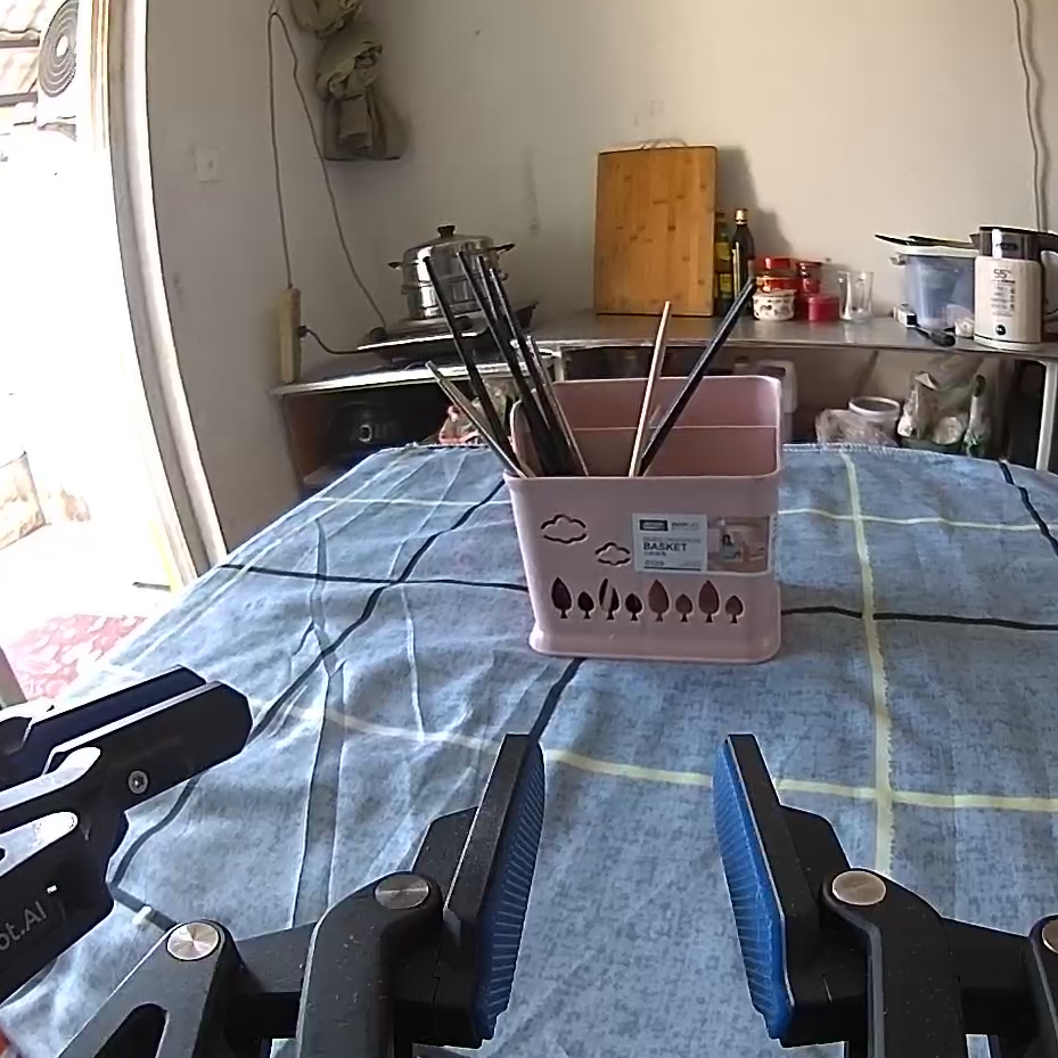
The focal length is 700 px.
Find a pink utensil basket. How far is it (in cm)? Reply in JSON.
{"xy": [656, 564], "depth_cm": 37.6}
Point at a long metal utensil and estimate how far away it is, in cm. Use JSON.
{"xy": [649, 445], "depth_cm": 35.2}
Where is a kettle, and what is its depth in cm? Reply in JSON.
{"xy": [1010, 255], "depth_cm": 107.0}
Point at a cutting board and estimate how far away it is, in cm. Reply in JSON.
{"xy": [656, 194], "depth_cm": 154.3}
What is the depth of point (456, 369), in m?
1.415
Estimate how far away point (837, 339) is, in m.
1.278
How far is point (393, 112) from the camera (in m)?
1.594
